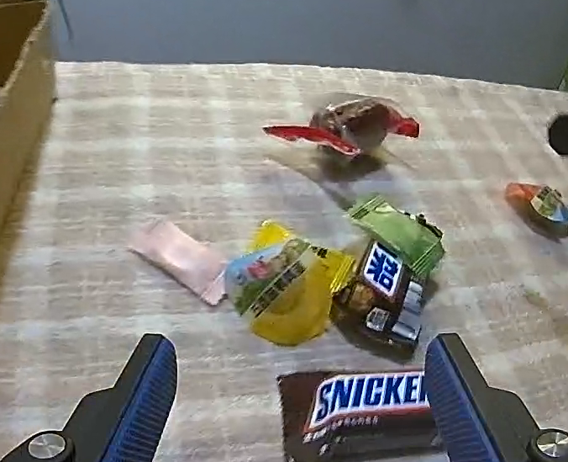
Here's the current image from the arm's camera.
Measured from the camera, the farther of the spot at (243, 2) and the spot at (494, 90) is the spot at (243, 2).
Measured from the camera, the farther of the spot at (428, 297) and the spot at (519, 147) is the spot at (519, 147).
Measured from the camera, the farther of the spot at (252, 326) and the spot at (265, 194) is the spot at (265, 194).
